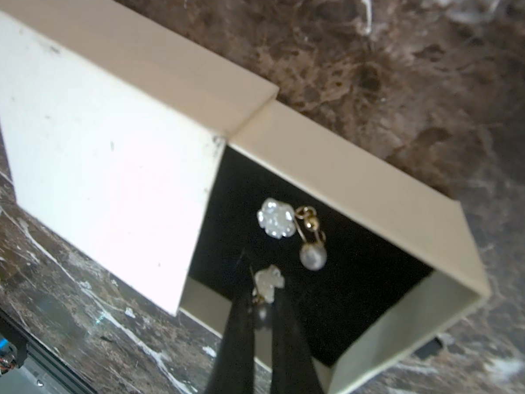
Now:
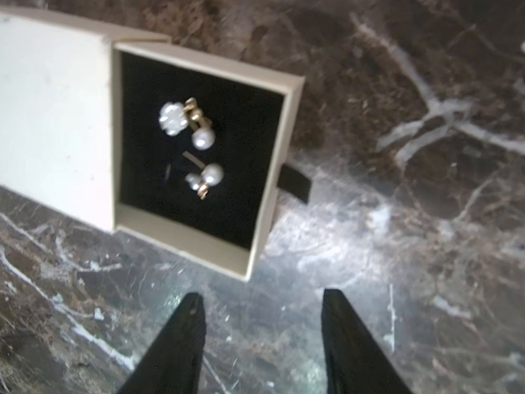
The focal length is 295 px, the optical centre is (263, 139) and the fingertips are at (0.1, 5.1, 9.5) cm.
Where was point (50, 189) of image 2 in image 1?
[103, 250]
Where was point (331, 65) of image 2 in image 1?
out of view
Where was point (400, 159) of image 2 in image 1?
out of view
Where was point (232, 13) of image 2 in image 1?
[398, 97]
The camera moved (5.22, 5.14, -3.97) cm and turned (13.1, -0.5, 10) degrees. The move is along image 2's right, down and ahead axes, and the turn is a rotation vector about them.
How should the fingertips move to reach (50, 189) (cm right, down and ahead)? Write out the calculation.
Same point in image 1: (103, 250)
Lens distortion: small
With the camera's turn undone = (103, 250) rotated by (-13.1, 0.5, -10) degrees = (116, 366)
Disparity in y = 366 − 189 = 177 px
Pixels from centre = 366 − 139 = 227 px
Depth = (focal length × move down − pixels from centre × move ahead) / disparity = (295 × 5.14 − 227 × (-3.97)) / 177 = (1516.3 − (-901.19)) / 177 = 2417.49 / 177 = 13.7 cm
Right of the camera ≈ -9.9 cm
Down from the camera ≈ 2.1 cm
From the fingertips = (right, down, depth) − fingertips = (-9.9, 2.1, 13.7) − (0.1, 5.1, 9.5) = (-10.0, -3.0, 4.2) cm
Would closing now pinch that exact spot? no
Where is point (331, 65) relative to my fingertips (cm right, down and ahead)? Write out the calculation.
Same point in image 1: out of view, so can't triangulate
Depth by eye ≈ 11.8 cm
Right of the camera ≈ 2.8 cm
Down from the camera ≈ -2.8 cm
From the fingertips = (right, down, depth) − fingertips = (2.8, -2.8, 11.8) − (0.1, 5.1, 9.5) = (2.7, -7.9, 2.3) cm
Would closing now pinch that exact spot? no
